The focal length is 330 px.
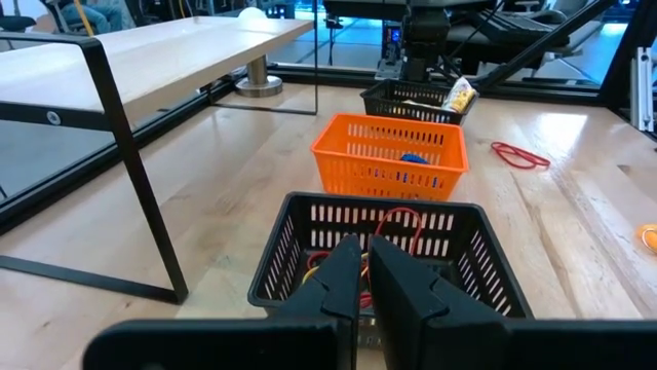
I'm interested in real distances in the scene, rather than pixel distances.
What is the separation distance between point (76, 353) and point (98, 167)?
26.4cm

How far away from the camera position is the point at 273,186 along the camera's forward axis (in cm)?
38.9

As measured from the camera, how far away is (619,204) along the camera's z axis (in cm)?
36.2

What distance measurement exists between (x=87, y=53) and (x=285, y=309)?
16.5 cm

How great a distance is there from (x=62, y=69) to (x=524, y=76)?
2.881ft

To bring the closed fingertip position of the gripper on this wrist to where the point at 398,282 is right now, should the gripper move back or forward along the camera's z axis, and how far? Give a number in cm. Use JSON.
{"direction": "back", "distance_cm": 3.6}

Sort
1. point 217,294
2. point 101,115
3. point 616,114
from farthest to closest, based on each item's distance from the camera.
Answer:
point 616,114
point 217,294
point 101,115

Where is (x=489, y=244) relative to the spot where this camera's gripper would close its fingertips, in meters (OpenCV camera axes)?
(0.101, 0.020, 0.122)

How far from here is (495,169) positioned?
0.427 meters

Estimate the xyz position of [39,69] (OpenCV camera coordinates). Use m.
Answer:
(-0.212, -0.087, 0.240)

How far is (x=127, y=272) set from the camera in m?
0.276

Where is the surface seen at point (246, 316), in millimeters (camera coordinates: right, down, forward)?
(-62, 93, 242)

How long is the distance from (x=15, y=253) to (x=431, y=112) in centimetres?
48.0

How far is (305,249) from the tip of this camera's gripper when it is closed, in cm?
18.6

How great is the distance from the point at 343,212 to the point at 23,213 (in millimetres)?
325

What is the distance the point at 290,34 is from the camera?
414 millimetres

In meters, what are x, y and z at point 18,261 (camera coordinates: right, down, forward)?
(-0.270, 0.063, 0.285)

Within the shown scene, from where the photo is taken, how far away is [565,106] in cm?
63.7

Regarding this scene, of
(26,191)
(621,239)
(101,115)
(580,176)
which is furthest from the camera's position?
(580,176)

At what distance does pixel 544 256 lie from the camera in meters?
0.294

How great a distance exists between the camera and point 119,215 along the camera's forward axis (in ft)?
1.119

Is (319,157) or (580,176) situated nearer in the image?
(319,157)

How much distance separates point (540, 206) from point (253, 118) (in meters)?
0.439

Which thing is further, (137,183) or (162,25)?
(162,25)

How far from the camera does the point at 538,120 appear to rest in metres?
0.572

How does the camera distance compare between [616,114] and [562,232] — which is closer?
[562,232]

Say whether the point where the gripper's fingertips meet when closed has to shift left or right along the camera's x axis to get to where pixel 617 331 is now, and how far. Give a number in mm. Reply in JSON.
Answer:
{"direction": "right", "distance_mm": 20}
